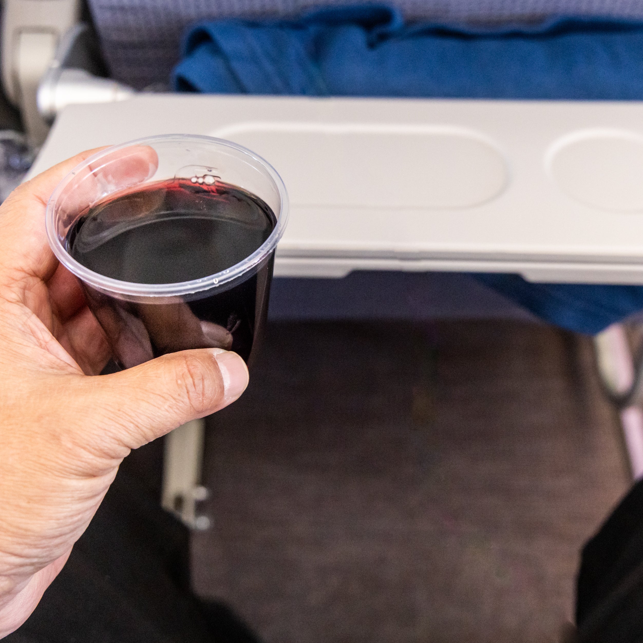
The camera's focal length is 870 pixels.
1. From the image, estimate how long the rim of plastic cup at (x=178, y=285) really is. Give it in cm. Just the number.
8.2
2. For this image, determine the depth of the rim of plastic cup at (x=178, y=285). Give it in cm. Just the number.
29.4
